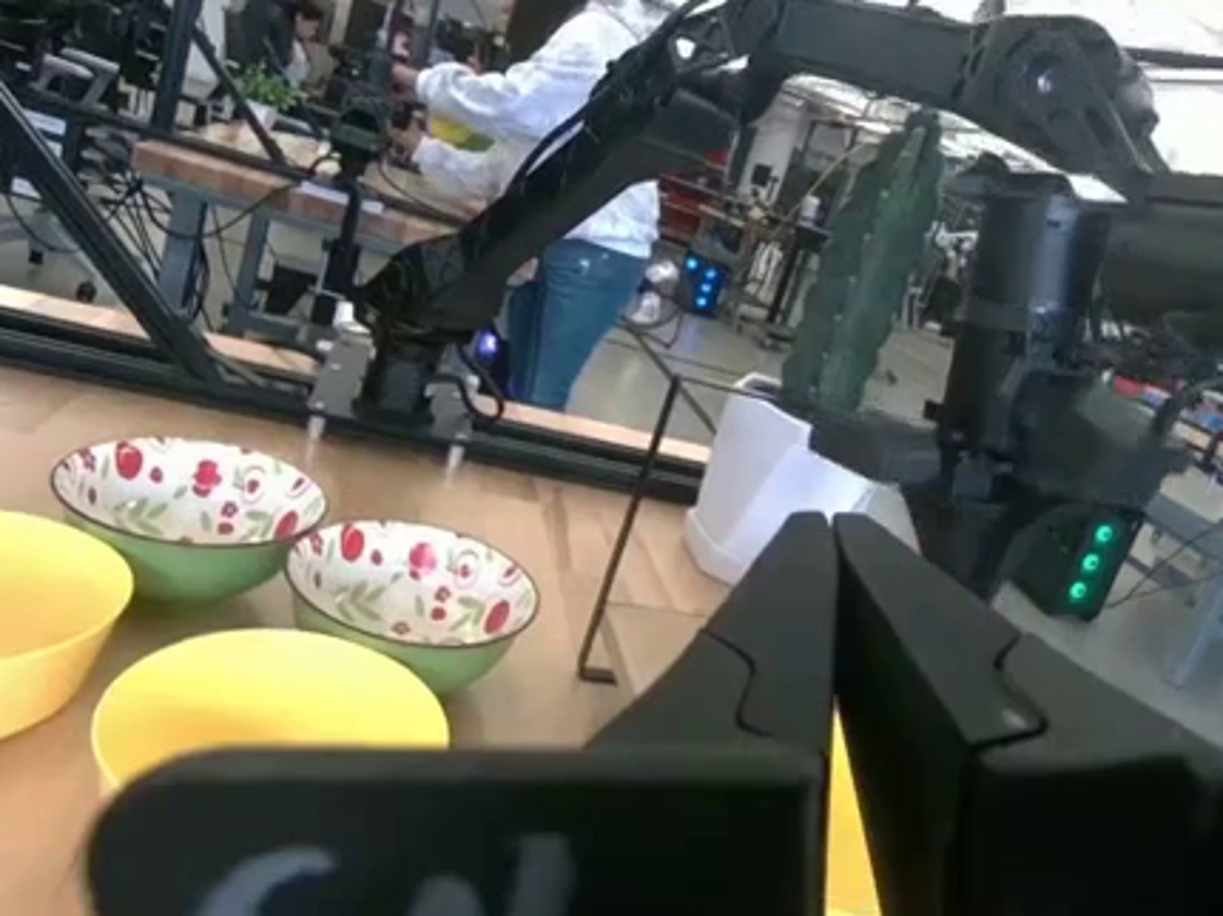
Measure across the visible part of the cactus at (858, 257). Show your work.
Physical size ~ 6.2 cm
Opposite edges: (827, 244), (908, 278)
Size in the image = sqrt((908 - 827)**2 + (278 - 244)**2) = 88 px
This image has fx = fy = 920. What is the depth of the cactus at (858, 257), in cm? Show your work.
Distance = focal length * physical size / size in the image = 920 * 6.2 / 88 = 64.8 cm
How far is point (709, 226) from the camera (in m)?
4.210
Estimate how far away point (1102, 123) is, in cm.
39.5
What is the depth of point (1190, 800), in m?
0.036
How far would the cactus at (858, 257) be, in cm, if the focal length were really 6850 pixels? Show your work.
Distance = focal length * physical size / size in the image = 6850 * 6.2 / 88 = 482.6 cm
